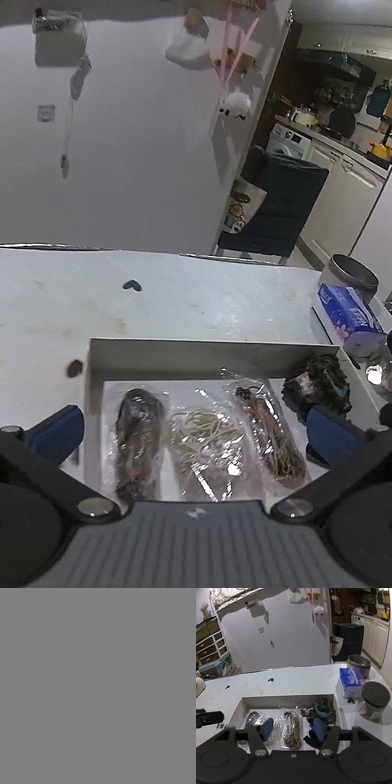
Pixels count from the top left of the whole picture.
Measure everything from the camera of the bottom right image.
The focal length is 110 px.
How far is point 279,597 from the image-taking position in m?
0.79

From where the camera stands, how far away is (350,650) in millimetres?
1124

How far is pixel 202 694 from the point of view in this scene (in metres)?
0.54

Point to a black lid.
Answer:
(373, 701)

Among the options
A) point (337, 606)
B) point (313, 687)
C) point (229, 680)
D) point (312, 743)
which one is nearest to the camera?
point (312, 743)

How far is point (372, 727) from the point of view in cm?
25.7

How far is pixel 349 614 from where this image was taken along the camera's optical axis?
235.7 centimetres

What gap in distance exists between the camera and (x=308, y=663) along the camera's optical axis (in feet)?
4.03

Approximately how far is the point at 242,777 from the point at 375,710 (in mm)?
331

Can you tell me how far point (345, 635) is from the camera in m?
1.02

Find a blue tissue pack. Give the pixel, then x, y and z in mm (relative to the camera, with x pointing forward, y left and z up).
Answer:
[351,681], at (340, -190, 16)

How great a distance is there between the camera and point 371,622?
4.903 feet

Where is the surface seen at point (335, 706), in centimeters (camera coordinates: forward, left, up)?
(30.2, -12.0, -5.9)

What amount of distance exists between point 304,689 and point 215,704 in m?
0.43

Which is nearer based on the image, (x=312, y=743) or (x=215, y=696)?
(x=312, y=743)

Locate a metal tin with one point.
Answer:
(358, 663)

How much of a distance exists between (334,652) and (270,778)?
1.29m

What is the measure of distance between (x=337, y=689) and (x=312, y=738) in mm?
220

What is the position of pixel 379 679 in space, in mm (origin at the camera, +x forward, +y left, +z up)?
(407, -394, 38)

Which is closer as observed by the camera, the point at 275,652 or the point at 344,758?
the point at 344,758
